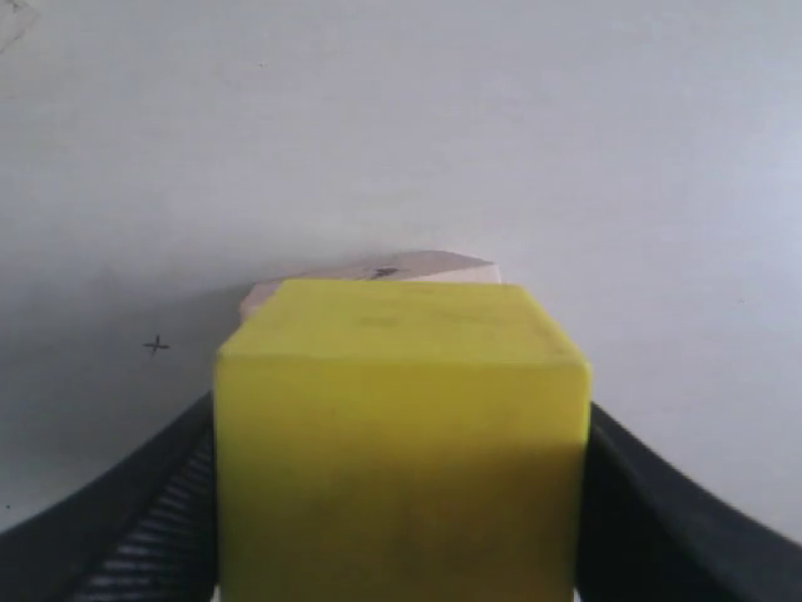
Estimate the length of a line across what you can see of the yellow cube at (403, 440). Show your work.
Real size ≈ 5.7 cm
Edges: (217, 440), (585, 440)
Size in pixels = 585 - 217 = 368 px
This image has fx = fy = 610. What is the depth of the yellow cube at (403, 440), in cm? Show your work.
Distance from the camera = focal length × real size / size in pixels = 610 × 5.7 / 368 = 9.4 cm
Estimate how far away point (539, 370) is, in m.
0.097
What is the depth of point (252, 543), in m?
0.098
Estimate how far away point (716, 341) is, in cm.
28.7
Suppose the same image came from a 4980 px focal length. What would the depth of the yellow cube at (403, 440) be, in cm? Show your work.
Distance from the camera = focal length × real size / size in pixels = 4980 × 5.7 / 368 = 77.1 cm
